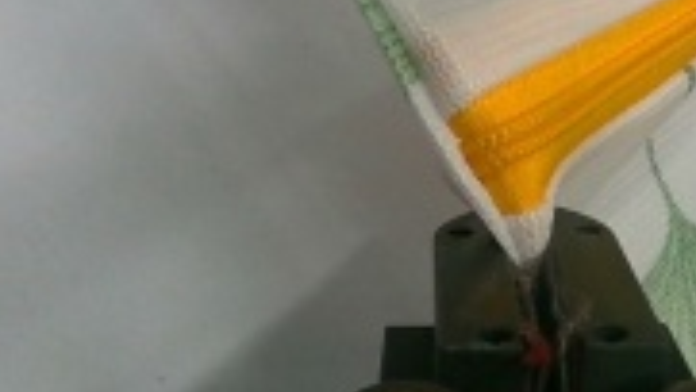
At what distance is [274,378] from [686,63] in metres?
0.101

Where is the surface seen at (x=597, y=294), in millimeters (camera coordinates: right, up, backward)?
(26, -10, -86)

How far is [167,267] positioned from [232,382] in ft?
0.067

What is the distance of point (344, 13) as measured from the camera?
158 mm

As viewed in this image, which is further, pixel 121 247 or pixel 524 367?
pixel 121 247

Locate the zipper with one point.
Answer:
(644, 40)

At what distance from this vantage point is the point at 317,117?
148mm

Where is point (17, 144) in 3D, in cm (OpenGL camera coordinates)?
(-4.9, 0.8, -13.2)

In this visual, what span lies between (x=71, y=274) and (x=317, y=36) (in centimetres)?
6.0

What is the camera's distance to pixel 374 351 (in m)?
0.133

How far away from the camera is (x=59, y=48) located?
0.458 ft

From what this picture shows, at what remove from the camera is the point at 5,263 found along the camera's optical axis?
125mm

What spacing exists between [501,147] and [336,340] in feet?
0.144

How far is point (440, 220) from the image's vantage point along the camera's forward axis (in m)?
0.145

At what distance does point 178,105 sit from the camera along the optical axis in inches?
5.57

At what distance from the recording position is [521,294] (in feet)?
0.287

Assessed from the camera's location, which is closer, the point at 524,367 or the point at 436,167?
the point at 524,367
